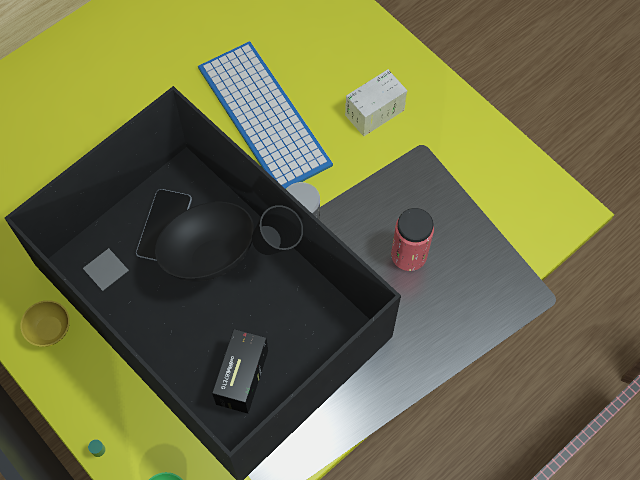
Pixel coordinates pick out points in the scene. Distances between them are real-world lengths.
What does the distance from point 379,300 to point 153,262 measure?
47.7 cm

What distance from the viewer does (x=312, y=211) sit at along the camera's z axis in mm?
1910

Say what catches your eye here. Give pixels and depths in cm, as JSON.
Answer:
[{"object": "keyboard", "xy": [265, 116], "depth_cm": 210.5}, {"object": "bowl", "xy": [45, 323], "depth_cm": 192.5}]

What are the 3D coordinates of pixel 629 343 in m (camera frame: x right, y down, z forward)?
(0.848, 0.283, 2.720)

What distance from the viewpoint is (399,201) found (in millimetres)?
2040

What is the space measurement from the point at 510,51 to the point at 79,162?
5.644 feet

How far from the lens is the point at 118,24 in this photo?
2.224 m

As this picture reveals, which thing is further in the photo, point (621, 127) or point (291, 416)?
point (621, 127)

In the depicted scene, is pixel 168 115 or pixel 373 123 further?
pixel 373 123

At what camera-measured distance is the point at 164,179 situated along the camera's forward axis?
205.6cm

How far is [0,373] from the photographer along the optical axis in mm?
2680

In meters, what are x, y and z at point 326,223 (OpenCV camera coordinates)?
(0.013, -0.034, 2.018)

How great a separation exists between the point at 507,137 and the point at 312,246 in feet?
1.699

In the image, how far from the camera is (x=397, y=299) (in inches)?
67.62

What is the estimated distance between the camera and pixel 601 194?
2.911m

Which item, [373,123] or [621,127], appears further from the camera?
[621,127]

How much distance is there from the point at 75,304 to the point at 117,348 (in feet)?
0.419

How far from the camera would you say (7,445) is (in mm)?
1649
